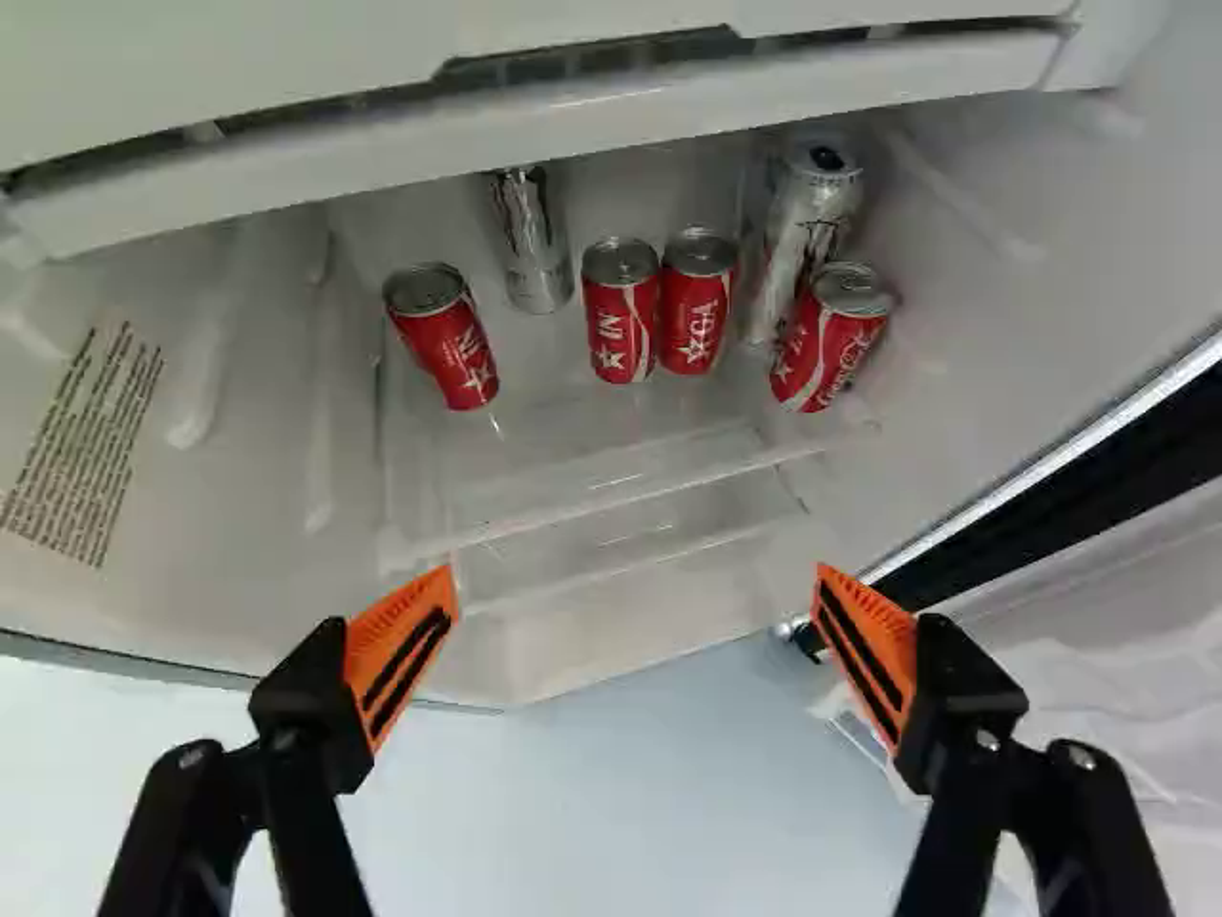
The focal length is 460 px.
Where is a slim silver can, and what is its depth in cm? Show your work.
Position in the image: (527, 218)
Endpoints: (499, 245), (565, 232)
Size in the image = sqrt((565 - 499)^2 + (245 - 232)^2) = 67 px
Actual size: about 5.6 cm
Distance = focal length * actual size / size in the image = 460 * 5.6 / 67 = 38.4 cm
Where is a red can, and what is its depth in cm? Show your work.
Position in the image: (430, 306)
Endpoints: (412, 349), (478, 323)
Size in the image = sqrt((478 - 412)^2 + (349 - 323)^2) = 71 px
Actual size: about 4.9 cm
Distance = focal length * actual size / size in the image = 460 * 4.9 / 71 = 31.7 cm
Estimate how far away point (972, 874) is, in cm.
7.9
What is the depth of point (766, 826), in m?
0.539
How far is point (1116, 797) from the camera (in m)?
0.089
